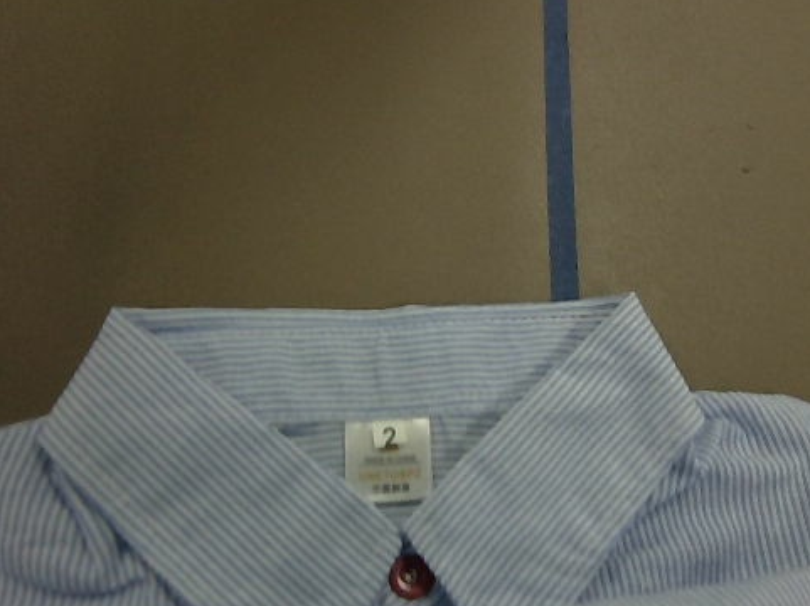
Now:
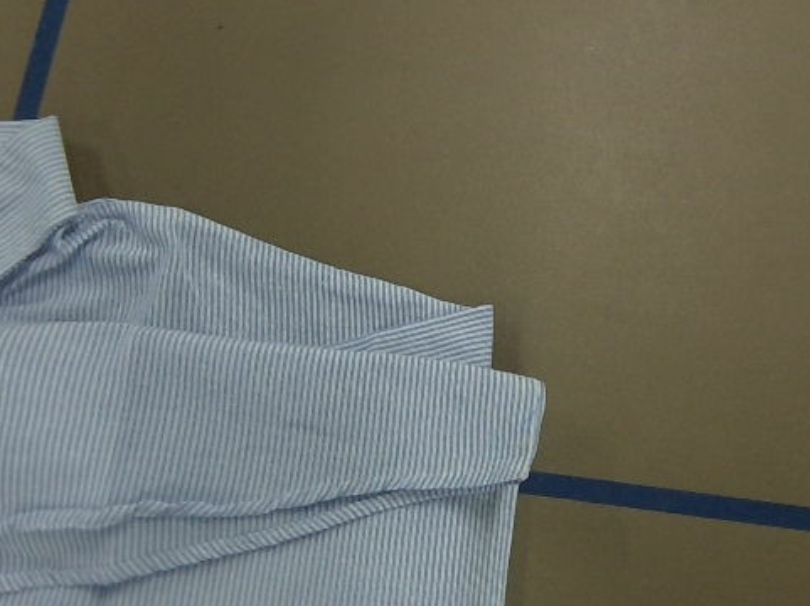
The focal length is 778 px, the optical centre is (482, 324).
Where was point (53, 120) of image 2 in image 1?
[635, 299]
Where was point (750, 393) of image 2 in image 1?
out of view
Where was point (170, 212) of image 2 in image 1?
[785, 404]
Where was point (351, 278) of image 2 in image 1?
out of view
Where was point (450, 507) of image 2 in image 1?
out of view
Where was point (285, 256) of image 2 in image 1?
out of view
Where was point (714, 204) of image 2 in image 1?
out of view
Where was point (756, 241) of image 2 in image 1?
out of view
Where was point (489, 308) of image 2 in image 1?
out of view
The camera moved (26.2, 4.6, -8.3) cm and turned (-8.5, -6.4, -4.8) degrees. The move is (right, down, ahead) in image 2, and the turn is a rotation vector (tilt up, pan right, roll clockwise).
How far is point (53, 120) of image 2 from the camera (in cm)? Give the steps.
Same point in image 1: (635, 299)
Lens distortion: small
Corrected for the turn = (635, 299) rotated by (8.5, 6.4, 4.8) degrees = (737, 197)
Disparity in x = 737 - 53 = 684 px
Pixels from centre = 737 - 482 = 255 px
Depth = (focal length · move right - pixels from centre · move ahead) / disparity = (778 · 26.2 - 255 · (-8.3)) / 684 = (20383.6 - (-2116.5)) / 684 = 22500.1 / 684 = 32.9 cm
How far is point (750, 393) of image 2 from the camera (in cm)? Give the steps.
Same point in image 1: out of view, so can't triangulate
Depth by eye ≈ 34.2 cm
